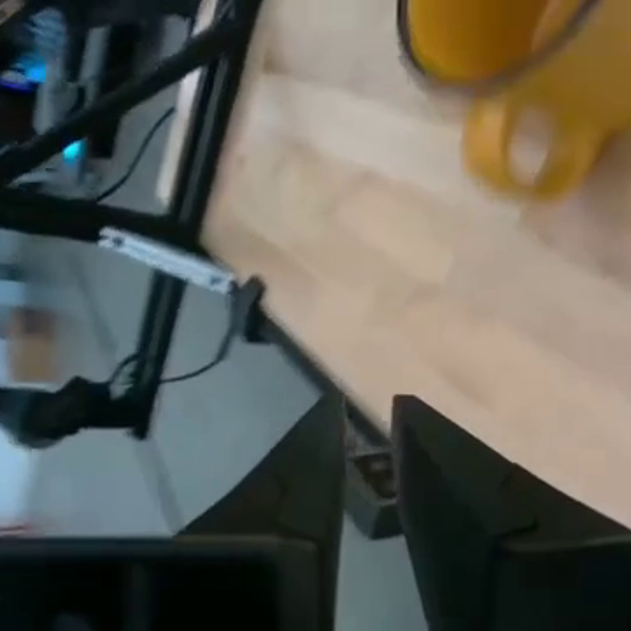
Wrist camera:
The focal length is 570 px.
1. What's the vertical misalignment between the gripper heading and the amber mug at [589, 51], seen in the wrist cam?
Roughly 74mm up.
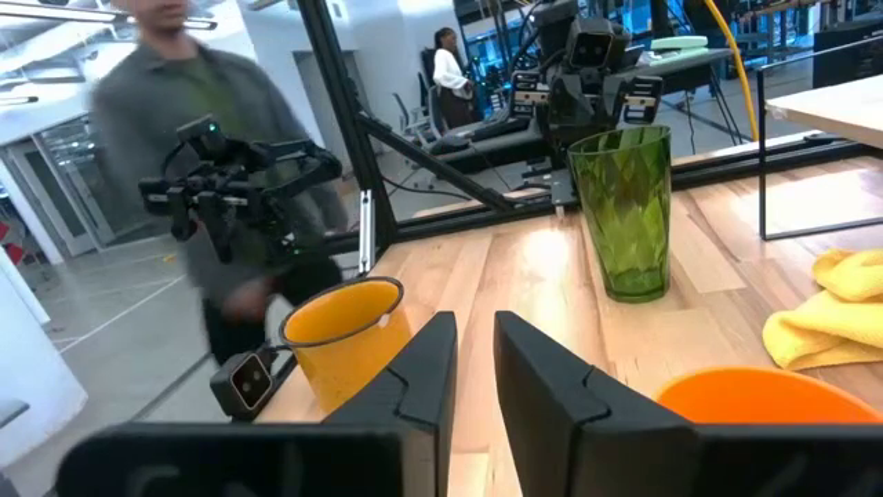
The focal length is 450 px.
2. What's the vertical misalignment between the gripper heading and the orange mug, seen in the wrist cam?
Roughly 76mm down.
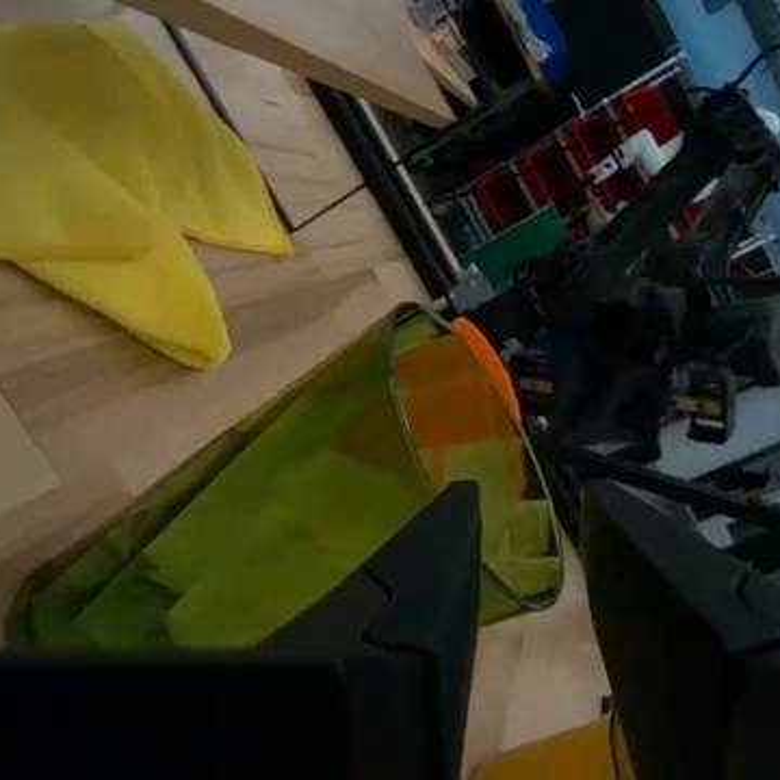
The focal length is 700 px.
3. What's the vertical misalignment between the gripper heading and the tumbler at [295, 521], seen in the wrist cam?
Roughly 33mm down.
